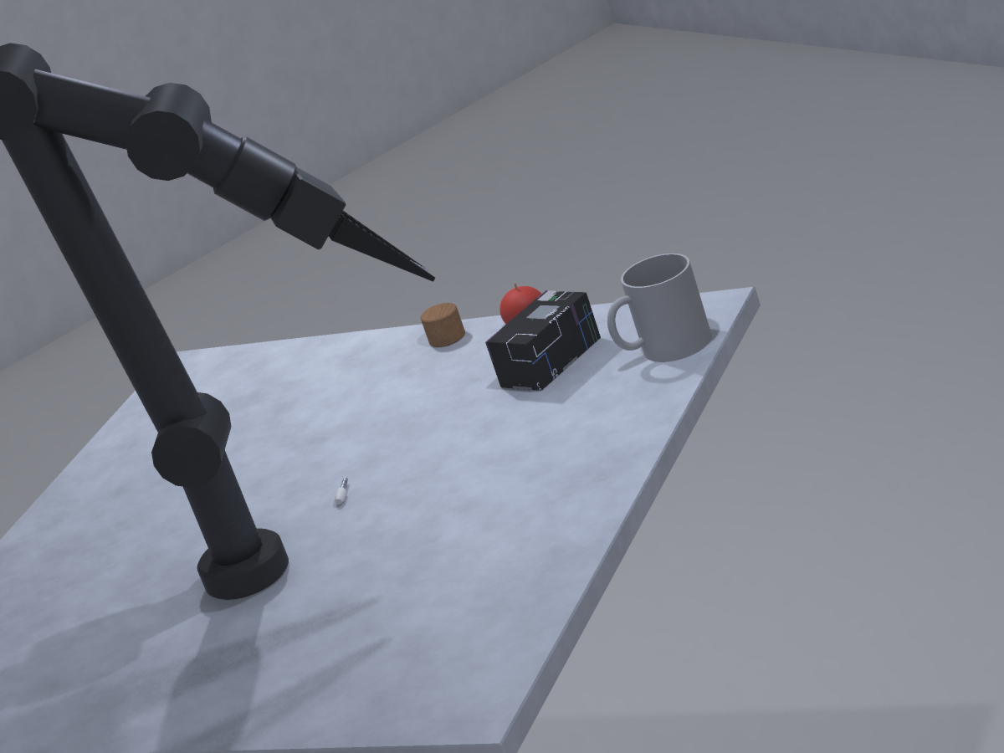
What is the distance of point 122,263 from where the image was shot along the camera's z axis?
2.69 meters

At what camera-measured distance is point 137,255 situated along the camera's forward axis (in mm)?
6278

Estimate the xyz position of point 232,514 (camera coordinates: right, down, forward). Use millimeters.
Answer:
(-303, 156, 2805)

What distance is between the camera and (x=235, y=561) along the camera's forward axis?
282.6cm

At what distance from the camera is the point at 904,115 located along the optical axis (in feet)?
19.05

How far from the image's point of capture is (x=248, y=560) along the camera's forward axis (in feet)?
9.27

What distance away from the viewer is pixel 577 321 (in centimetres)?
310.7

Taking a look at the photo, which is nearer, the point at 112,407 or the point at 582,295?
the point at 582,295

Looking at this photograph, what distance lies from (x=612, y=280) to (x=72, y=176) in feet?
9.61

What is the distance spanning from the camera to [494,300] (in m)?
5.58

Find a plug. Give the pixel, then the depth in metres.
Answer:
(341, 492), 2.960 metres

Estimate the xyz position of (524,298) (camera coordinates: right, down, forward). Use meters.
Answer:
(0.028, -0.100, 3.198)

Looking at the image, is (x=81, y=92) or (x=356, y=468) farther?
(x=356, y=468)

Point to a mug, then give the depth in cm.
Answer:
(663, 309), 299.4 cm

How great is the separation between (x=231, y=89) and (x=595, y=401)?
3.53m

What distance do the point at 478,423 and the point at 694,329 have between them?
0.29 meters

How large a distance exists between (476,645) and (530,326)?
602mm

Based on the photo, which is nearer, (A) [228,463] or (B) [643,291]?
(A) [228,463]

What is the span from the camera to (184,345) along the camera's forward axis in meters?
5.90
